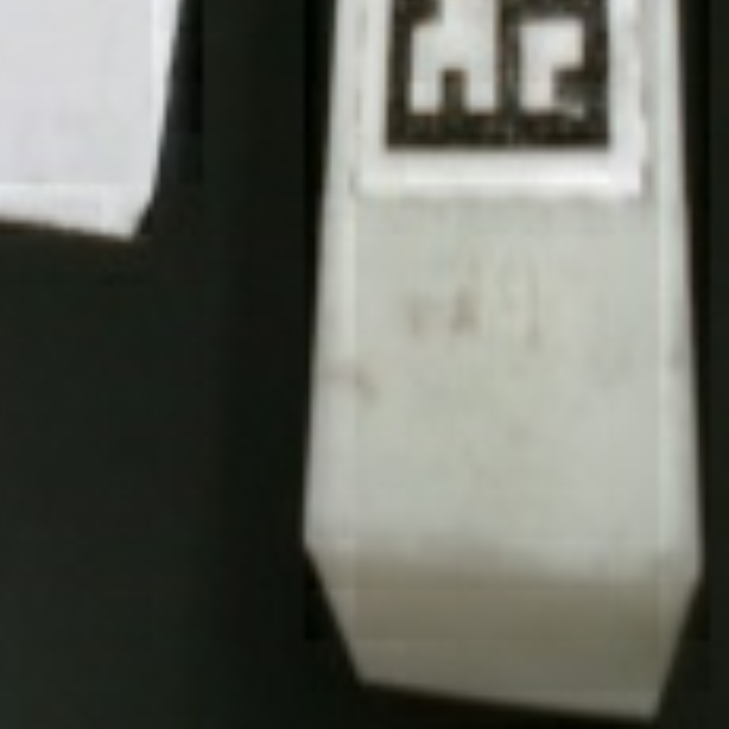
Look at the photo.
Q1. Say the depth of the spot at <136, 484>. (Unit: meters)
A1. about 0.119m

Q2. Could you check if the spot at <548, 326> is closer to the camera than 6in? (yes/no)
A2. yes

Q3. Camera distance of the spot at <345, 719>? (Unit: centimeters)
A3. about 11.0cm

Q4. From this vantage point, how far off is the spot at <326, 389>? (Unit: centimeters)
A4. about 8.6cm

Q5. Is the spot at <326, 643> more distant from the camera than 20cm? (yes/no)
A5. no

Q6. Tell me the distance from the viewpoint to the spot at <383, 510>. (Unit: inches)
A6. about 3.3in

